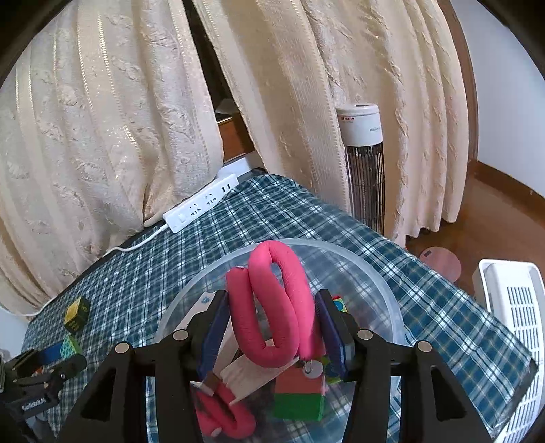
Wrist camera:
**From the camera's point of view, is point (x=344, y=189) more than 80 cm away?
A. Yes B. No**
B

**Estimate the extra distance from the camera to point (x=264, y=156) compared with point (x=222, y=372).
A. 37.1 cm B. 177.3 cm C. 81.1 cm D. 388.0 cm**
A

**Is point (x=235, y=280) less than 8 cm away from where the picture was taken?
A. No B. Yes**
A

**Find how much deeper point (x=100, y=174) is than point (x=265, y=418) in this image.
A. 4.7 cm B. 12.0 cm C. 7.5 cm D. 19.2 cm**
D

